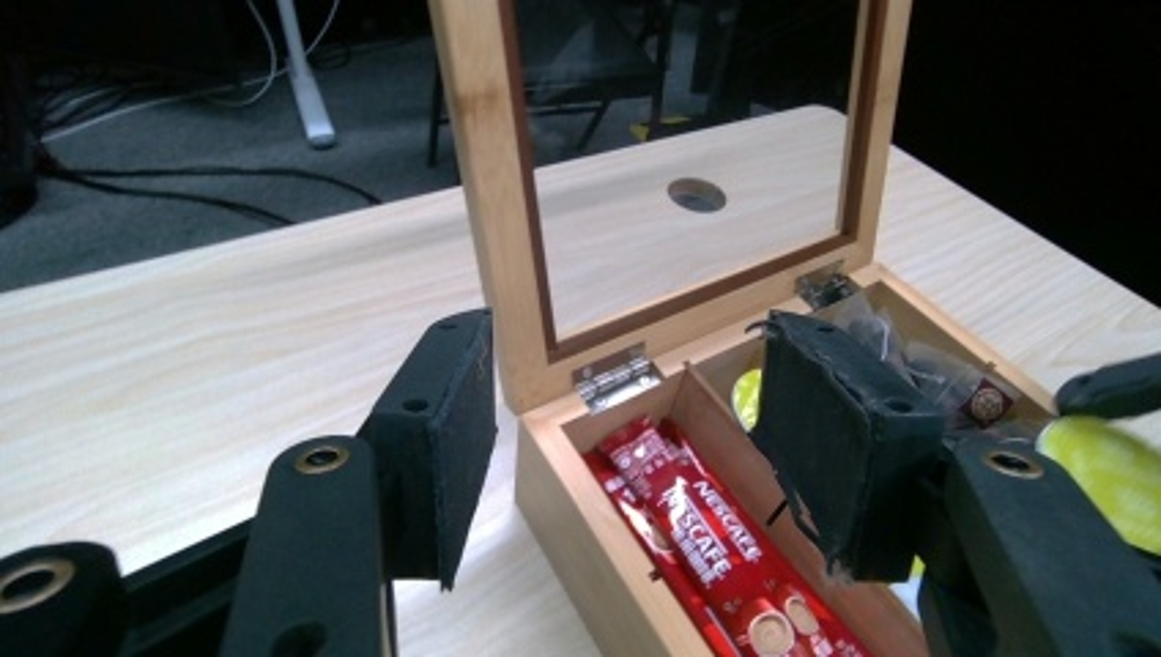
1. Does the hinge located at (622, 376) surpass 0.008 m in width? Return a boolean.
true
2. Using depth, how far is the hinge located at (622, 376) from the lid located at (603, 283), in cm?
roughly 4.3 cm
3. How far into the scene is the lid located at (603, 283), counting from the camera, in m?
Roughly 0.248 m.
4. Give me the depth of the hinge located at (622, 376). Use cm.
Somewhere near 26.0 cm.
